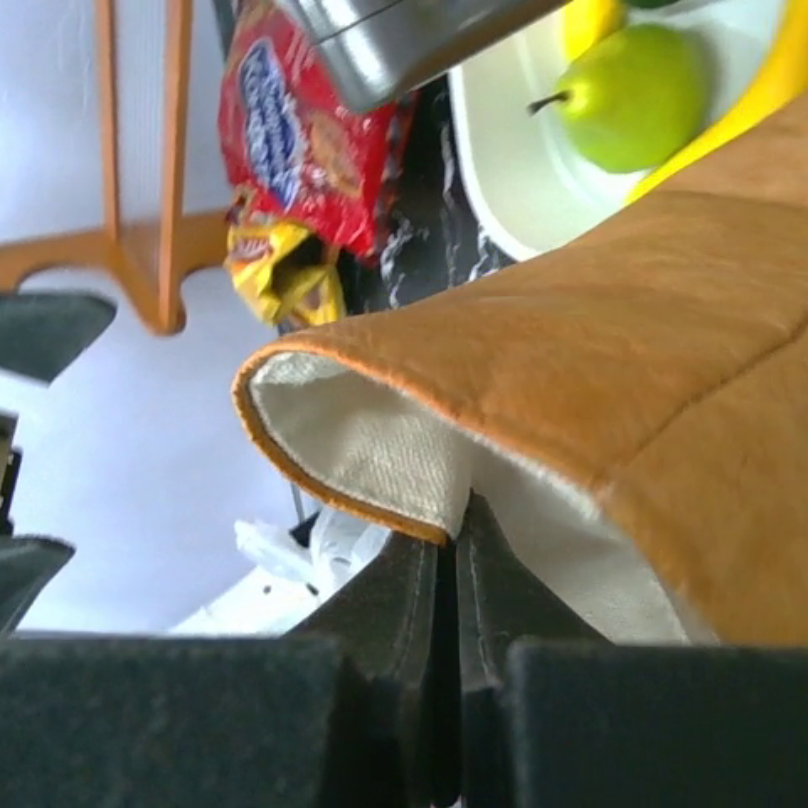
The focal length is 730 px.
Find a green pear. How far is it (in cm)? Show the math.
Location: (628, 100)
Endpoints: (587, 51), (680, 146)
Apparent size = sqrt((680 - 587)^2 + (146 - 51)^2) = 133 px
True size ≈ 6.7 cm
Distance = focal length * true size / apparent size = 730 * 6.7 / 133 = 36.8 cm
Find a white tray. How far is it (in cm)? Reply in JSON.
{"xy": [544, 194], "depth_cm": 43.6}
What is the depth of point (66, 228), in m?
0.723
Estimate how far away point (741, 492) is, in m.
0.107
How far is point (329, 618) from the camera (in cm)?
8.3
